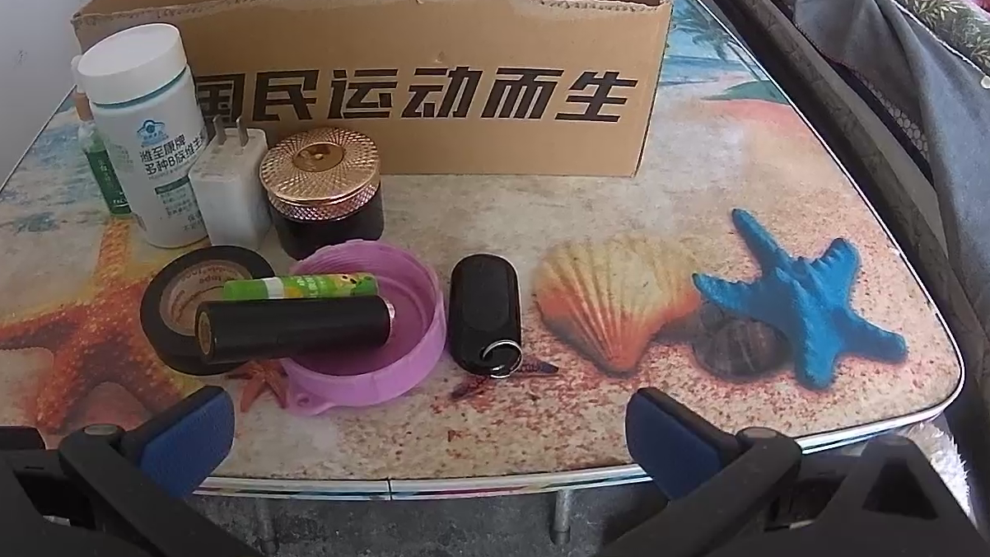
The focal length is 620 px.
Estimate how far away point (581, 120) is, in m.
0.317
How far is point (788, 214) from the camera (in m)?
0.322
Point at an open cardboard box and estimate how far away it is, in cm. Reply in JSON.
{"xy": [420, 100], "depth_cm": 31.4}
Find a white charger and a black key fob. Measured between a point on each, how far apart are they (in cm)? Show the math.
White charger: at (228, 187), depth ≈ 28.1 cm
Black key fob: at (486, 315), depth ≈ 25.9 cm
Gap across the image ≈ 13.2 cm
Depth gap = 28.1 − 25.9 = 2.2 cm
Straight-line distance = √(gap across the image² + depth gap²) = √(13.2² + 2.2²) = 13.4 cm
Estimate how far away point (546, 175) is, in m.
0.347
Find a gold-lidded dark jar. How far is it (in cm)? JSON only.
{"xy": [325, 195], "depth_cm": 27.2}
